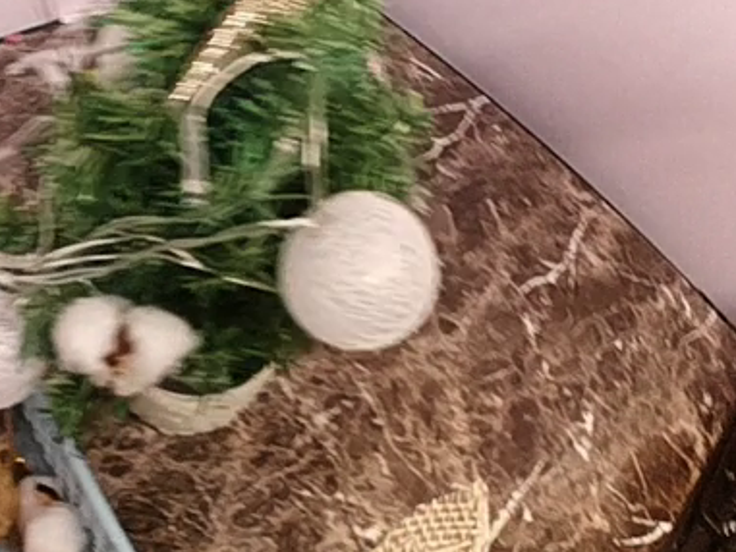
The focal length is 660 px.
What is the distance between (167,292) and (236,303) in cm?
2.5

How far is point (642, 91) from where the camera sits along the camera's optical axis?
0.673m

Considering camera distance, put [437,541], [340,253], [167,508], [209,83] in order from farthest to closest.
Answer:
[167,508] → [340,253] → [209,83] → [437,541]

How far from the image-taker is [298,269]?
0.201 meters

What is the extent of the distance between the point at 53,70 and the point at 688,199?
668 millimetres

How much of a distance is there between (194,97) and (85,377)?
11.7 centimetres

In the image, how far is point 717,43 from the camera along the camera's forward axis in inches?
23.24

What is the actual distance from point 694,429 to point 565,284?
0.576ft

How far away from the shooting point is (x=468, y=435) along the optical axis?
449 millimetres

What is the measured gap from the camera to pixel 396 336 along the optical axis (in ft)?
0.688

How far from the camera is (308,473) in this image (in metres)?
0.393

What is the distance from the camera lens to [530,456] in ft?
1.494

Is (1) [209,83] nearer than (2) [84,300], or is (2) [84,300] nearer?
(1) [209,83]

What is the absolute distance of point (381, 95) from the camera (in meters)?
0.256

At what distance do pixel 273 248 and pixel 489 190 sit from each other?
441 mm

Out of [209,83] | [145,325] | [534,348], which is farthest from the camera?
[534,348]

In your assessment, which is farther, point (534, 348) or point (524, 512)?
point (534, 348)

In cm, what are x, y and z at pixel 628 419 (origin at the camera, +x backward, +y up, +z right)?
(-50.7, -11.5, 21.5)

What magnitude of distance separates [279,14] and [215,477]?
28.2cm

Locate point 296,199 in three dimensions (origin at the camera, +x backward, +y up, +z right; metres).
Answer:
(-0.209, 0.024, -0.023)

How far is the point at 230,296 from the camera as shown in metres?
0.233

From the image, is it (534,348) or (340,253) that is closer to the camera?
(340,253)

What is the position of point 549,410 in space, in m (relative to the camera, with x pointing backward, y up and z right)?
(-0.486, -0.101, 0.139)
